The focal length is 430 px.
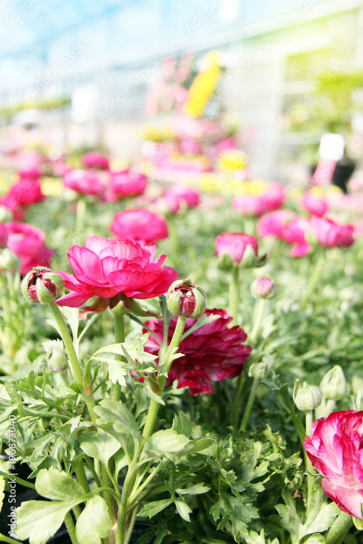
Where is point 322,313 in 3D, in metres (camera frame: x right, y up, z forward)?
(0.31, -0.09, 0.94)

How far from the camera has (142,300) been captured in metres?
0.56

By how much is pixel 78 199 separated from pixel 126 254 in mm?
1111

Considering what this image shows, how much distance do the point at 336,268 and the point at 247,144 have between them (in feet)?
19.8

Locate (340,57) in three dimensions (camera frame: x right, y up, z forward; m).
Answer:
(2.13, 2.87, 5.73)

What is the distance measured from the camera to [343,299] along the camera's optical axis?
949 mm

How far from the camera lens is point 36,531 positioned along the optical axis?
1.14 feet

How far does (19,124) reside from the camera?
39.6 feet

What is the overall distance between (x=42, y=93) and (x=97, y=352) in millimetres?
14529

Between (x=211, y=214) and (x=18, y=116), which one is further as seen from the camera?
(x=18, y=116)

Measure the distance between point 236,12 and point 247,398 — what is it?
827 cm

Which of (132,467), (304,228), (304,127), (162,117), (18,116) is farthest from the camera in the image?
(18,116)

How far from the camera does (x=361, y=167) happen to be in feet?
18.6

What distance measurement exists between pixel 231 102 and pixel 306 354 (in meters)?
7.55

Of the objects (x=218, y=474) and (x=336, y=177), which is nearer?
(x=218, y=474)

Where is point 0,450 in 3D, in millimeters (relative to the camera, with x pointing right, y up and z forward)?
(-179, -176, 424)

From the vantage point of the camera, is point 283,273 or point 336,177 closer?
point 283,273

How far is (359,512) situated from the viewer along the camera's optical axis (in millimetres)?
352

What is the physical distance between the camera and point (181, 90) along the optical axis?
5891 mm

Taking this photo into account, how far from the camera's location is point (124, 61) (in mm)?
10547

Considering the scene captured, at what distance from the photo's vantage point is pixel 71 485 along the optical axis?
37cm

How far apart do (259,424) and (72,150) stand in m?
6.92

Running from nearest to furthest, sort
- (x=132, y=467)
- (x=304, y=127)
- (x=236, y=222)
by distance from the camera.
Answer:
(x=132, y=467) → (x=236, y=222) → (x=304, y=127)
